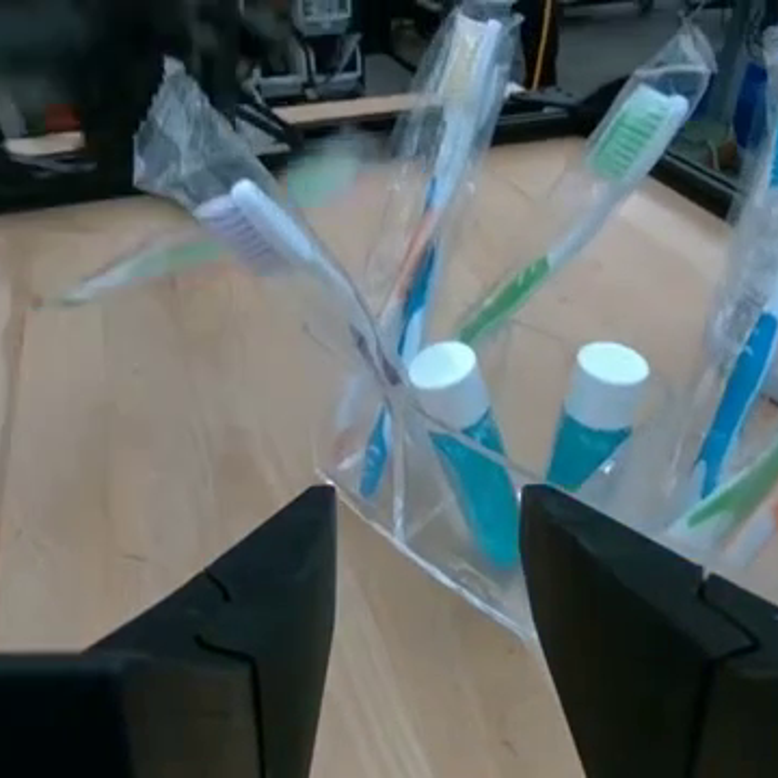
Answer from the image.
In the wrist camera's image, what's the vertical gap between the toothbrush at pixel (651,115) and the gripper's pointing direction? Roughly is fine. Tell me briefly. Looks like 6 centimeters up.
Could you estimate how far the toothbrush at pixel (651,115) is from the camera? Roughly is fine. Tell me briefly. About 20 centimeters from the camera.
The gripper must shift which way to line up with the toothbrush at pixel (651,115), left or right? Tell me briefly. Confirmed: right.
